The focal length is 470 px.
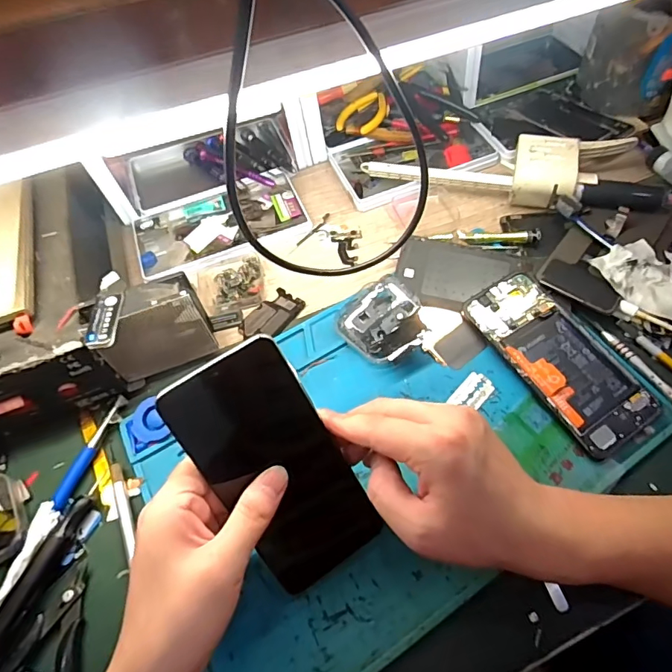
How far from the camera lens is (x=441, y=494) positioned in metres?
0.252

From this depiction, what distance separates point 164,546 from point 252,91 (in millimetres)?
414

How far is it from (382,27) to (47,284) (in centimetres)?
31.4

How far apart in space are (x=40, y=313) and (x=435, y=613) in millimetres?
350

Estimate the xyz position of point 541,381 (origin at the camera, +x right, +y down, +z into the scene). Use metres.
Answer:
(0.164, 0.035, 0.368)

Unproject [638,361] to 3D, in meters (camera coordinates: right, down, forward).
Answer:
(0.249, 0.021, 0.373)

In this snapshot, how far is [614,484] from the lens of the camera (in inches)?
13.21

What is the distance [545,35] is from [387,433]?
652 mm

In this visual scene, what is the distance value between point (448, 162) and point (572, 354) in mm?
278

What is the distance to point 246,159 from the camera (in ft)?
1.793

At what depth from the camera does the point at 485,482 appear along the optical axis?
0.252 meters

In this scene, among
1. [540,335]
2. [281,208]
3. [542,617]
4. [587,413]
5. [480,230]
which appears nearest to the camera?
[542,617]

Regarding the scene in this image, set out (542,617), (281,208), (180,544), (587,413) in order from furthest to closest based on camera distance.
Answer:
(281,208) → (587,413) → (542,617) → (180,544)

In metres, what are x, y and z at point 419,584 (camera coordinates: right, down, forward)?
(0.056, 0.163, 0.323)

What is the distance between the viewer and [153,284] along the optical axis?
374 mm

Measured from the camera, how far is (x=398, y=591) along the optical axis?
0.323 metres

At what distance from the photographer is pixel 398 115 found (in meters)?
0.543

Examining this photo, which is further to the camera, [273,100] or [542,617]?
[273,100]

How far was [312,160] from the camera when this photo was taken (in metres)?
0.547

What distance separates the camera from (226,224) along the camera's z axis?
0.518 m

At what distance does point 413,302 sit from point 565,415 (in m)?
0.150

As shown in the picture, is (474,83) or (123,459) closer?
(123,459)

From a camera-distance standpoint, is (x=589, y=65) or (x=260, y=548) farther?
(x=589, y=65)
